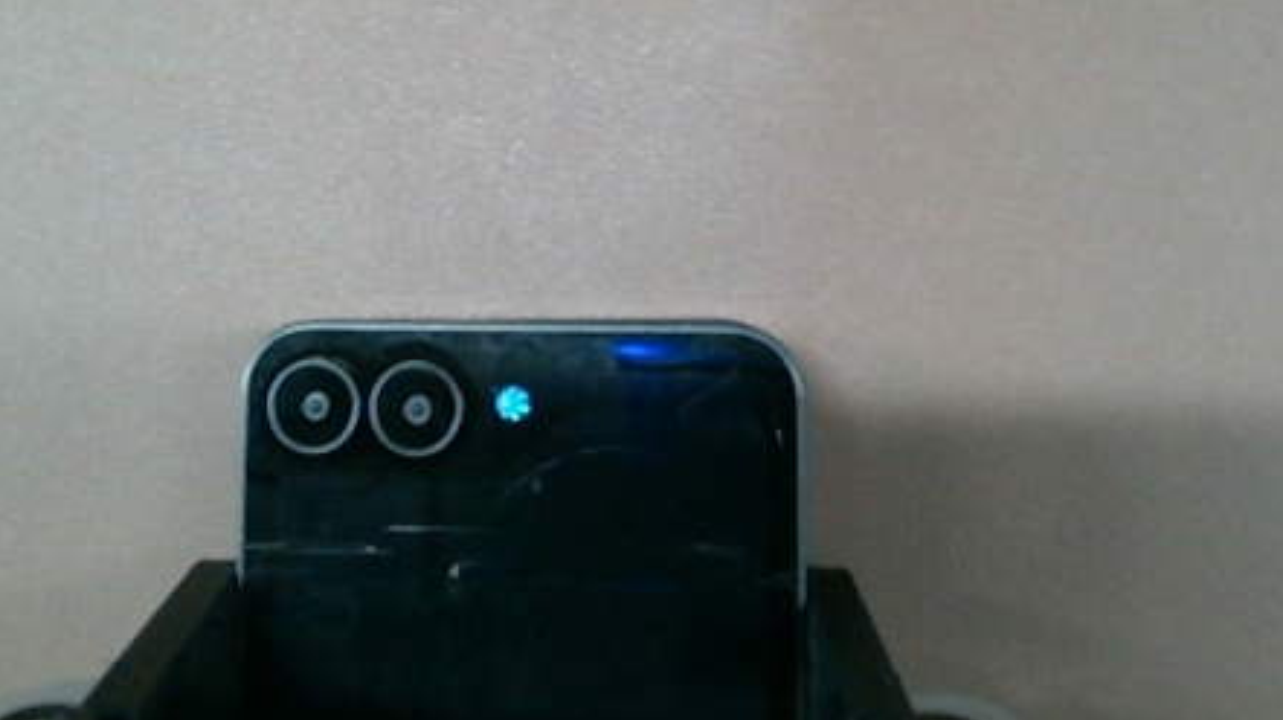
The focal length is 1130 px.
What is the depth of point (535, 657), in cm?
13.9
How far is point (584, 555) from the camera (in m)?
0.14
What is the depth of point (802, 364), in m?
0.16
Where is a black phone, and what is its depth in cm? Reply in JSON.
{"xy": [523, 567], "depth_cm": 14.0}
